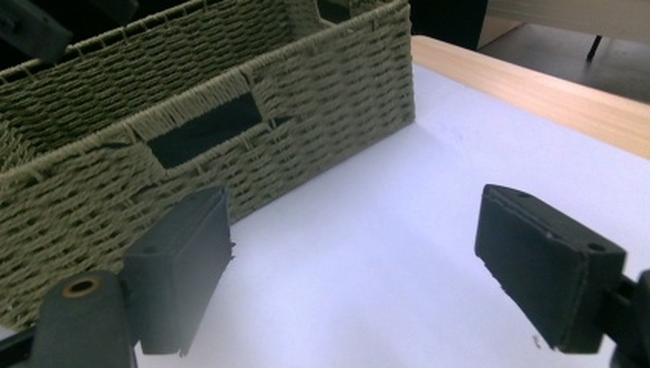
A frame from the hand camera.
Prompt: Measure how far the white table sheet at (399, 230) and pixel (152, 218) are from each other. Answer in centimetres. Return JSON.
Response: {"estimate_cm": 18.7}

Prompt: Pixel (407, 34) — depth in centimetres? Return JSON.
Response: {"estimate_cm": 28.7}

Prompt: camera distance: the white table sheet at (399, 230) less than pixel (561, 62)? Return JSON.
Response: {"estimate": true}

